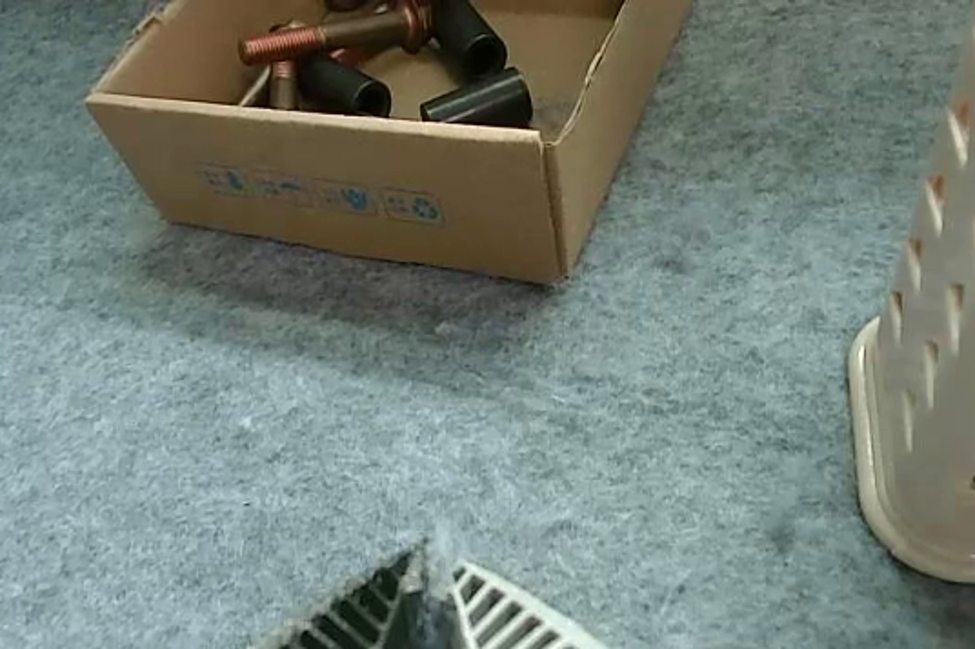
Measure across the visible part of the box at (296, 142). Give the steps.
Actual span ≈ 16.3 cm
Edge pixels: (110, 142), (630, 142)
Apparent span = 630 − 110 = 520 px
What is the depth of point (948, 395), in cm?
14.5
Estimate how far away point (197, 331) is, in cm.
25.9
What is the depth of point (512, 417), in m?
0.22
